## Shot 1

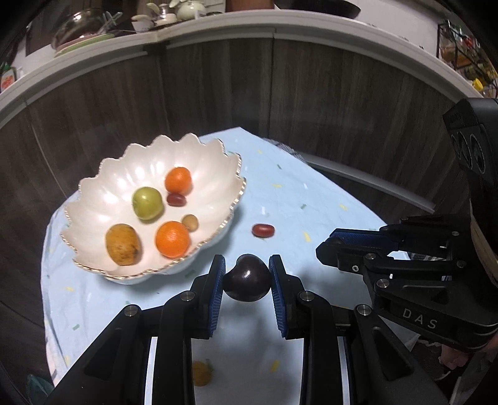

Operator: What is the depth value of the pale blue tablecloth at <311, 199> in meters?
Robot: 0.300m or so.
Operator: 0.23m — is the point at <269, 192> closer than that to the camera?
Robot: no
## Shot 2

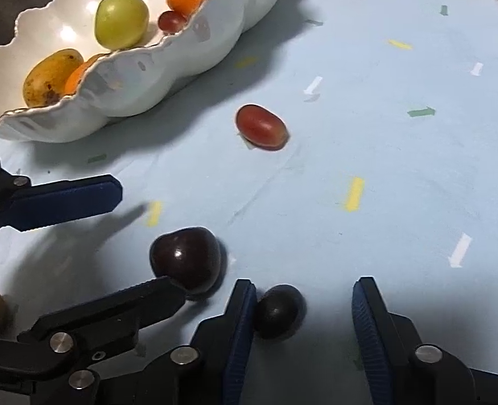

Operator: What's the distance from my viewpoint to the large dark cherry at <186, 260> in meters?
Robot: Maybe 0.129m.
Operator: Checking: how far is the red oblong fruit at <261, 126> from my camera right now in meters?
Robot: Close to 0.164m.
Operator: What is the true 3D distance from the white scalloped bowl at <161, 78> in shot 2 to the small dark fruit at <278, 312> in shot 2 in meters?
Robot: About 0.126m apart.
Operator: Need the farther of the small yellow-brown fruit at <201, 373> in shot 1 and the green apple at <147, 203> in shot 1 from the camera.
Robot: That's the green apple.
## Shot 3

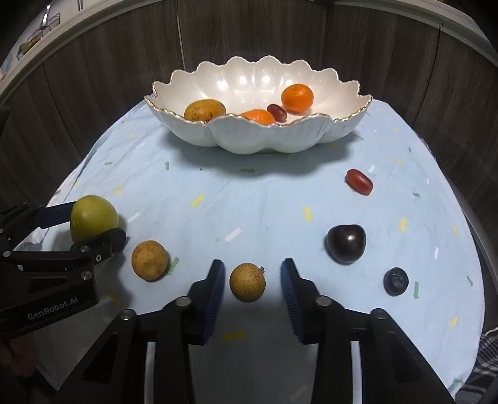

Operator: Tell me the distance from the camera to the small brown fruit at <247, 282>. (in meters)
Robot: The depth is 0.104m.
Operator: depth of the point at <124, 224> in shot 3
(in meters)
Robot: Close to 0.150m.
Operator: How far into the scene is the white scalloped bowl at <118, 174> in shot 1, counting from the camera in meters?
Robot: The white scalloped bowl at <118, 174> in shot 1 sits about 0.292m away.
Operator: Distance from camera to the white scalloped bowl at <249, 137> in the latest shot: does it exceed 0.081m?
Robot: yes
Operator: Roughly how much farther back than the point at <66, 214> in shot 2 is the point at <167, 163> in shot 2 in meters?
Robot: 0.044m, approximately.
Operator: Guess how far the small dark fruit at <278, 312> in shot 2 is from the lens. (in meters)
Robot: The depth is 0.116m.
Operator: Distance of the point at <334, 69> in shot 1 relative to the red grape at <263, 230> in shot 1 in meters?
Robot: Around 0.388m, point to point.
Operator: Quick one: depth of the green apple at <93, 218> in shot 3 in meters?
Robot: The depth is 0.111m.
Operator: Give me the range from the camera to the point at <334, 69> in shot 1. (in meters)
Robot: Its depth is about 0.306m.
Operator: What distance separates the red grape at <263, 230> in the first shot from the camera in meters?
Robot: It's roughly 0.250m from the lens.
